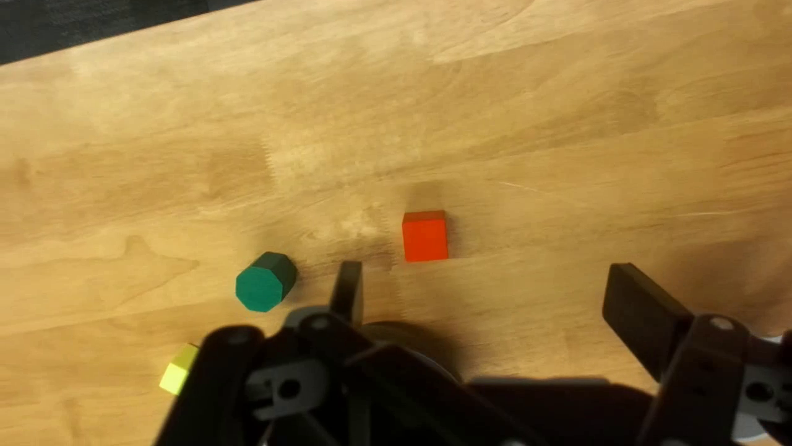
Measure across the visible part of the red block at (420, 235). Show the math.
Actual span ≈ 3.2 cm
Endpoints: (403, 237), (445, 234)
Span in pixels = √((445 − 403)² + (237 − 234)²) = 42 px
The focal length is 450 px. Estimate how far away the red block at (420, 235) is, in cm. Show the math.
Depth = focal length × actual span ÷ span in pixels = 450 × 3.2 ÷ 42 = 34.3 cm
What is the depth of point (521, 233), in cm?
36.3
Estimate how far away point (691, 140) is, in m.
0.333
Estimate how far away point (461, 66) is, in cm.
33.3
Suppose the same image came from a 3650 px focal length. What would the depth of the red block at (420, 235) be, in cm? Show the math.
Depth = focal length × actual span ÷ span in pixels = 3650 × 3.2 ÷ 42 = 278.1 cm
